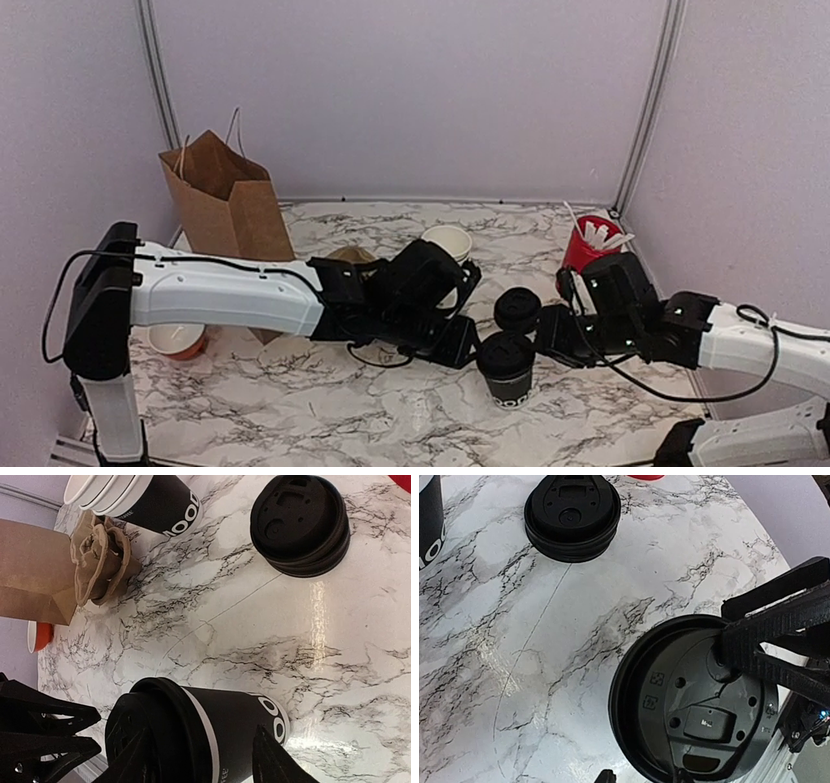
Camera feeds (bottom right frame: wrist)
Of the spot at x=762, y=672 and the spot at x=623, y=627, the one with the larger depth is the spot at x=623, y=627.
In this image, the depth of the black lid at pixel x=699, y=715 is roughly 4 inches.
The distance between the lens and the spot at x=812, y=592 is 3 inches.
